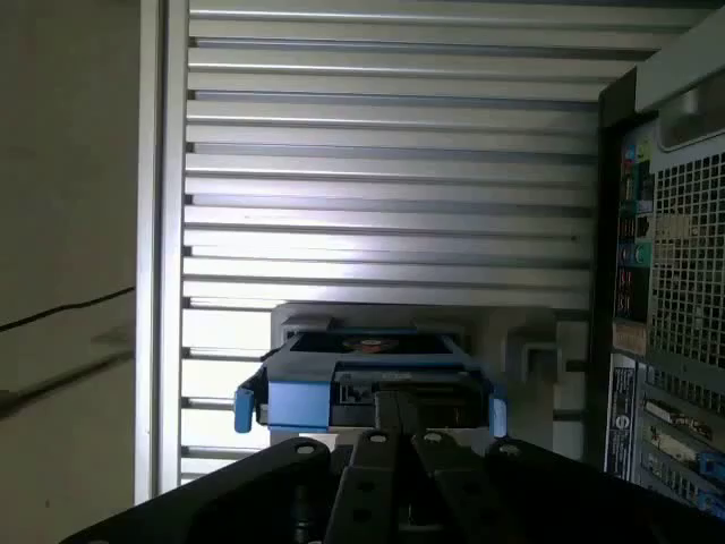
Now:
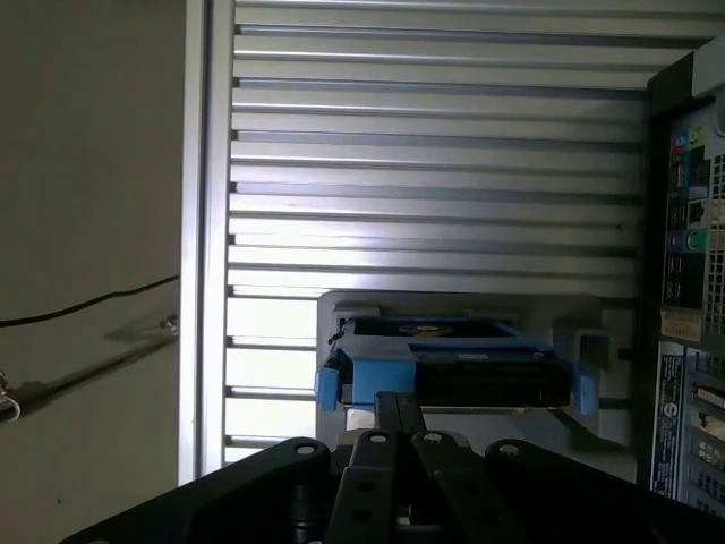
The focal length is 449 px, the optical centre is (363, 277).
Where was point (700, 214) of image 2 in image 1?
[646, 228]
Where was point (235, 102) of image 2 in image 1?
[189, 114]
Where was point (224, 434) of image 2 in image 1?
[181, 445]
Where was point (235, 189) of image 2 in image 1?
[190, 202]
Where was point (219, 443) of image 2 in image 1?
[175, 454]
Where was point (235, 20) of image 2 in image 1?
[189, 33]
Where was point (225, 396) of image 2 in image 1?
[182, 406]
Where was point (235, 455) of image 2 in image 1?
[191, 464]
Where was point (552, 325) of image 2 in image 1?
[507, 337]
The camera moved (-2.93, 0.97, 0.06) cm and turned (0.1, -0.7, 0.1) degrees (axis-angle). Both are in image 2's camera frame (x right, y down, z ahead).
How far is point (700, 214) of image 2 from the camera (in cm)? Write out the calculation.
Same point in image 1: (646, 228)
Lens distortion: small
Without the rotation = (646, 228) rotated by (-0.1, 0.7, -0.1) degrees = (654, 228)
Disparity in x = 654 − 700 = -46 px
Pixels from centre = 654 − 363 = 291 px
Depth = (focal length × move right − pixels from centre × move ahead) ÷ disparity = (449 × (-2.93) − 291 × 0.06) ÷ (-46) = (-1315.57 − 17.46) ÷ (-46) = -1333.03 ÷ (-46) = 29.0 cm
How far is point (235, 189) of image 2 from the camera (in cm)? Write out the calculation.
Same point in image 1: (190, 202)
Lens distortion: small
Without the rotation = (190, 202) rotated by (-0.1, 0.7, -0.1) degrees = (196, 203)
Disparity in x = 196 − 235 = -39 px
Pixels from centre = 196 − 363 = -167 px
Depth = (focal length × move right − pixels from centre × move ahead) ÷ disparity = (449 × (-2.93) − (-167) × 0.06) ÷ (-39) = (-1315.57 − (-10.02)) ÷ (-39) = -1305.55 ÷ (-39) = 33.5 cm
